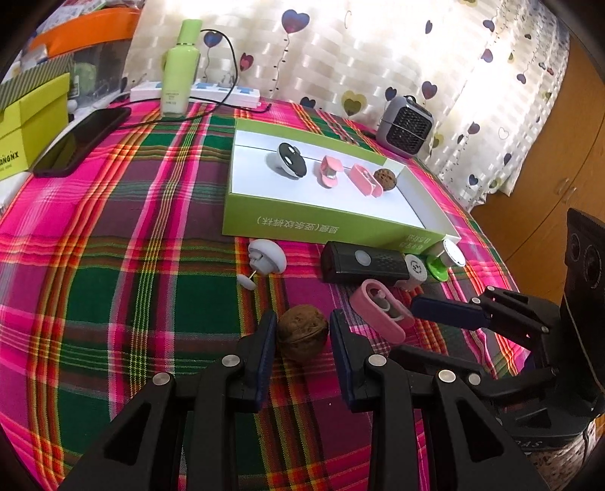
What depth would a depth sensor at the camera report for the white mushroom-shaped hook at column 264, row 258? Round it. Answer in a sentence. Seen from the camera, the white mushroom-shaped hook at column 264, row 258 lies at a depth of 13cm.
What distance separates the green box at column 333, row 227 from the camera? Round it. Answer in a sentence. Relative to the camera, the green box at column 333, row 227 sits at a depth of 17cm.
How do the brown walnut at column 302, row 334 and the spot at pixel column 246, row 280 compare, which is closer to the camera? Answer in a sentence. Of the brown walnut at column 302, row 334 and the spot at pixel column 246, row 280, the one in front from the camera's view is the brown walnut at column 302, row 334.
What's the camera depth reading for the small grey heater at column 406, row 126? Round it. Answer in a sentence. The small grey heater at column 406, row 126 appears at a camera distance of 41cm.
In the actual world, the green box at column 333, row 227 is how far from the brown walnut at column 302, row 334? Round it. Answer in a sentence. In the real scene, the green box at column 333, row 227 and the brown walnut at column 302, row 334 are separated by 9cm, point to point.
Guess how far the spot at pixel column 179, row 139 is from the lens. Round it. Answer in a sentence. The distance between the lens and the spot at pixel column 179, row 139 is 22cm.
